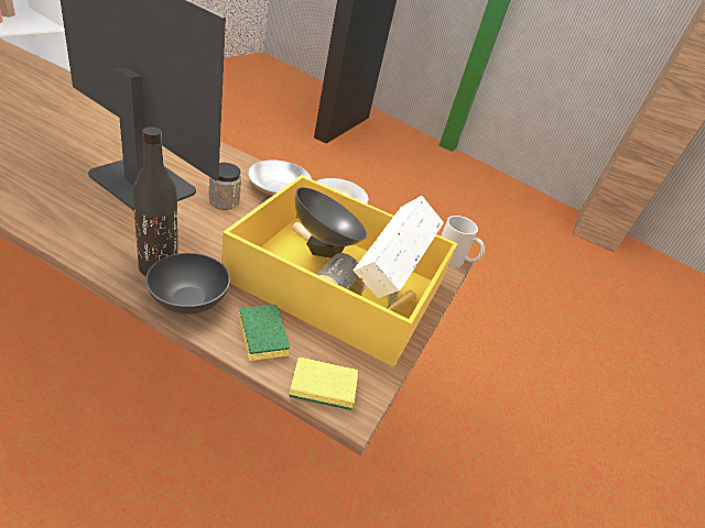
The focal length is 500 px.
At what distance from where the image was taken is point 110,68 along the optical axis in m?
1.113

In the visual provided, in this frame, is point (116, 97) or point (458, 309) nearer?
point (116, 97)

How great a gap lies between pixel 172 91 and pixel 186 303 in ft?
1.411

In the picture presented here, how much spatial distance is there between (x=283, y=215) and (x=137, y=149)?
14.21 inches

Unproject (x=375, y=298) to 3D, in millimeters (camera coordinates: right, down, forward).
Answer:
(45, 69, 1000)

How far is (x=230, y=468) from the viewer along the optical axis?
1411 mm

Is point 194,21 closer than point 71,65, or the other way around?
point 194,21

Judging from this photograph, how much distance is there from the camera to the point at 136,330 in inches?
67.31

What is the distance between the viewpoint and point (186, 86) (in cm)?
98.2

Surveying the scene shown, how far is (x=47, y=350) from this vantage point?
1581 millimetres

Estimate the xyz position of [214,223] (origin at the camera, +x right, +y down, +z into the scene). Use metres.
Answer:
(-0.324, -0.094, 1.176)

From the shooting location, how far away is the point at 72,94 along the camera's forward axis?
1.522 metres

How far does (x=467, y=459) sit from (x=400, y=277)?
932 millimetres

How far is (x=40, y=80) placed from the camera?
1.546 m

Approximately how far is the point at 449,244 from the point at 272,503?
2.806 ft

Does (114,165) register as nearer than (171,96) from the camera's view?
No

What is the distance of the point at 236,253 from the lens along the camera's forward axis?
981 millimetres

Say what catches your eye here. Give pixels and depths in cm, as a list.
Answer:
- sponge [263,332]: 91.8 cm
- box [399,248]: 94.6 cm
- mug [462,239]: 118.2 cm
